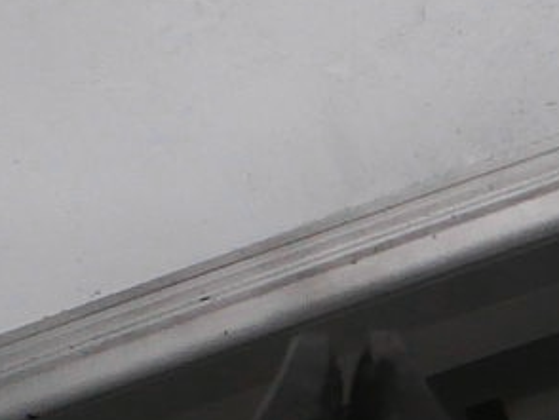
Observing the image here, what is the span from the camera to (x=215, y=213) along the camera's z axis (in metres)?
0.20

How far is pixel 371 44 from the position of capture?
199mm

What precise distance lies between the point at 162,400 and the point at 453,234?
0.228 ft

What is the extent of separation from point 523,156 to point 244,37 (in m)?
0.07

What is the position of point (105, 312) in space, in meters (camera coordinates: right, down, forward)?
(-0.037, 0.022, 0.205)

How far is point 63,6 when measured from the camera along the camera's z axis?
0.675 feet

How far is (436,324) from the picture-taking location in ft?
0.64

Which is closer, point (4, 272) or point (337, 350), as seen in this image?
point (337, 350)

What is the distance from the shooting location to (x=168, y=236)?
20.4cm

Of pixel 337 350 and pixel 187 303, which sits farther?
pixel 187 303

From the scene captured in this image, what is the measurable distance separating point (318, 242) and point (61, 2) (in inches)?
3.01

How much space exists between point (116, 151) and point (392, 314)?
69 millimetres

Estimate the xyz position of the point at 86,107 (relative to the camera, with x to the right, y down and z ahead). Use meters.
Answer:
(-0.042, -0.022, 0.206)

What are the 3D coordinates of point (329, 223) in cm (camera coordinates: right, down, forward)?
(1.1, 0.3, 20.0)

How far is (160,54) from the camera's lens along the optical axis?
0.670ft

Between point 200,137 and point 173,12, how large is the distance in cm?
2.8

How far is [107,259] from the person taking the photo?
20.6 cm

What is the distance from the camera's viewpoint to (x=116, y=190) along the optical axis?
20.5cm

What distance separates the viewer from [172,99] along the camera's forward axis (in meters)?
0.20

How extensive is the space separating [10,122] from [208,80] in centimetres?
4.4
